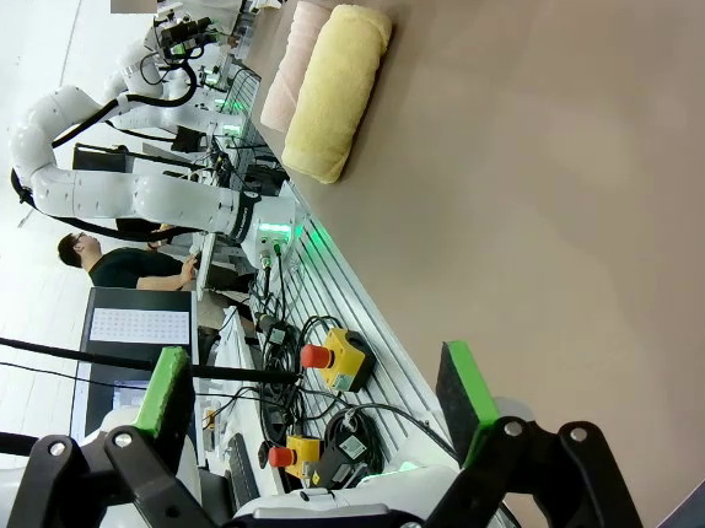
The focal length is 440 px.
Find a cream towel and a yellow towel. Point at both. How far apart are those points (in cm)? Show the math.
Cream towel: at (311, 17), depth ~ 62.9 cm
Yellow towel: at (351, 43), depth ~ 46.8 cm
Offset across the image ~ 13.3 cm
Depth offset = 62.9 - 46.8 = 16.1 cm
Distance = sqrt(offset across the image**2 + depth offset**2) = sqrt(13.3**2 + 16.1**2) = 20.9 cm
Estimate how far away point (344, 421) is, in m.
0.668
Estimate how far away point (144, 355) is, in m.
1.208
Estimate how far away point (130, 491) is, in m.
0.077
